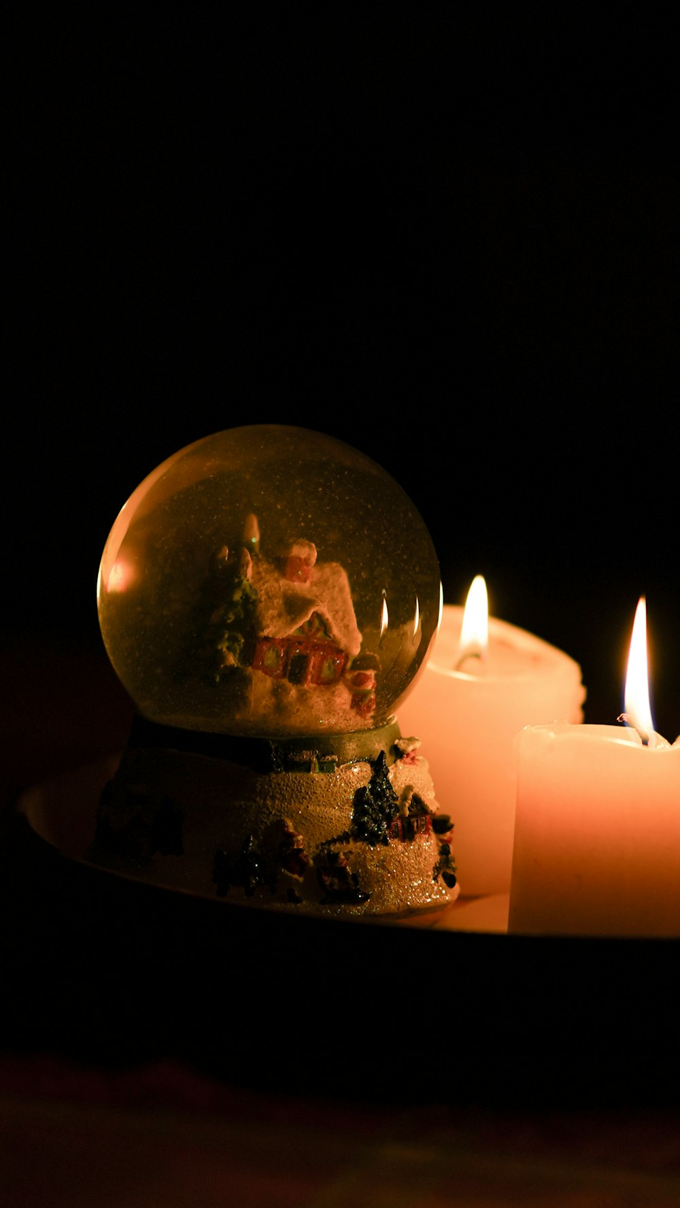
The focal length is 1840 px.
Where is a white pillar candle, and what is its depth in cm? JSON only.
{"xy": [485, 734], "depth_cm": 38.0}
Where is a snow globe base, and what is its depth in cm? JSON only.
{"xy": [279, 819], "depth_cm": 33.7}
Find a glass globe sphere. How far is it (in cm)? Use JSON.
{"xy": [268, 588], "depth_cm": 34.3}
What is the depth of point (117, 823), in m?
0.346
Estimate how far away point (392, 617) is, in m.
0.353
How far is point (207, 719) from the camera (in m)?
0.346
